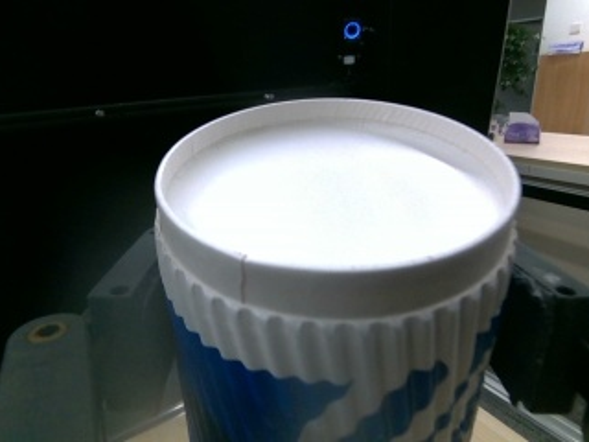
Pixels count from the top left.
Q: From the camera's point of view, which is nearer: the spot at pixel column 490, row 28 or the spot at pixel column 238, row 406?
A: spot at pixel column 238, row 406
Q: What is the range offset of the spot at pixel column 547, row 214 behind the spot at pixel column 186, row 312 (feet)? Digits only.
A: 4.8
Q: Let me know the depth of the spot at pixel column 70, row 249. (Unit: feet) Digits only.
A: 3.6
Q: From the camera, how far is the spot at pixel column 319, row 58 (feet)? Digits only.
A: 4.7
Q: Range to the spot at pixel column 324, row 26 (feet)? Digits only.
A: 4.6
